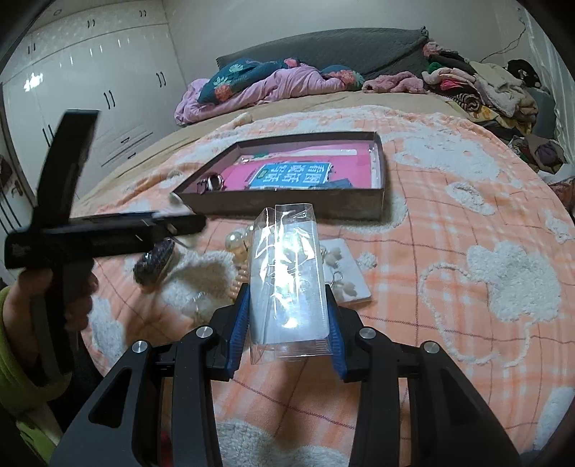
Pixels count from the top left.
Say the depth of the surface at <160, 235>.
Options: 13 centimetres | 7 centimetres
13 centimetres

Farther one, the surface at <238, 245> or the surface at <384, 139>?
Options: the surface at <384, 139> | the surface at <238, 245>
the surface at <384, 139>

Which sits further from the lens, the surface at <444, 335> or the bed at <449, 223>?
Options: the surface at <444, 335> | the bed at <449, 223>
the bed at <449, 223>

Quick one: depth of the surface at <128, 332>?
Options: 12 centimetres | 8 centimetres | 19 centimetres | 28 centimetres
19 centimetres

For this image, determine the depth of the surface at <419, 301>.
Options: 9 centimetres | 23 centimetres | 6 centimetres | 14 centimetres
14 centimetres

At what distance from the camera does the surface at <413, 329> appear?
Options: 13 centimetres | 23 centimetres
13 centimetres

